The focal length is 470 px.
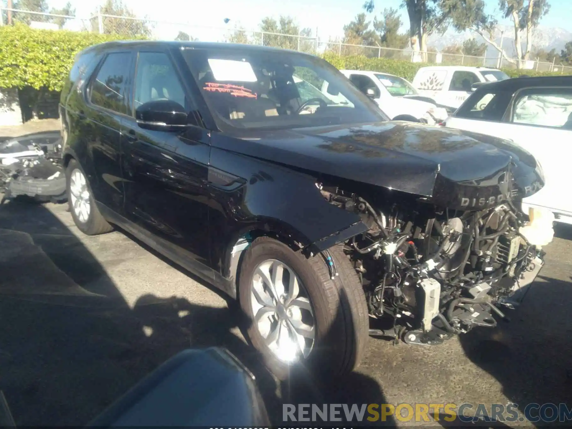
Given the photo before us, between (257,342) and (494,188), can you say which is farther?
(257,342)

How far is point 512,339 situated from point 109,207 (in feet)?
11.5

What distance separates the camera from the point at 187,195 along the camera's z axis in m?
3.21

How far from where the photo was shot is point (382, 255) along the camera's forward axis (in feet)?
8.48

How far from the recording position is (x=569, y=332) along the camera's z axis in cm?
349

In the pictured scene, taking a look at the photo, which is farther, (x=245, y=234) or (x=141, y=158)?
(x=141, y=158)

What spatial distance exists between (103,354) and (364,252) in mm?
1856

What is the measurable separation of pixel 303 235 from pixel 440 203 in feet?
2.35

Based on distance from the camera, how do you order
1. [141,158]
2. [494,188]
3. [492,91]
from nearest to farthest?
1. [494,188]
2. [141,158]
3. [492,91]

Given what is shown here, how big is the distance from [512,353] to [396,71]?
18.9 meters

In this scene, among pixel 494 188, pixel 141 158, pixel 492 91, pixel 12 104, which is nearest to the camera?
pixel 494 188

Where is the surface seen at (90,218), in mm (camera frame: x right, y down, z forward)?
(-2039, 46, 4955)

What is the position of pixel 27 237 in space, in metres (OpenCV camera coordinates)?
(-2.79, 0.25, 5.12)

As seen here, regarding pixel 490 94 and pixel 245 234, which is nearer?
pixel 245 234

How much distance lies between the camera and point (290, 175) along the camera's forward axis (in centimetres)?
264

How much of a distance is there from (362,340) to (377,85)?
10.7 metres

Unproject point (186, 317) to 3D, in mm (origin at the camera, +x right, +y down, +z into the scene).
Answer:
(-750, 780, 3580)

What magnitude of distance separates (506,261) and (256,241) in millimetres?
1593

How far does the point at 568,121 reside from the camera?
17.1 ft

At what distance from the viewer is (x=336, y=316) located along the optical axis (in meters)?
2.52

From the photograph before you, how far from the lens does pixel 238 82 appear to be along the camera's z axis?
342 cm

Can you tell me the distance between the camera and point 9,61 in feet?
33.6

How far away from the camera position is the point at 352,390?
283 cm
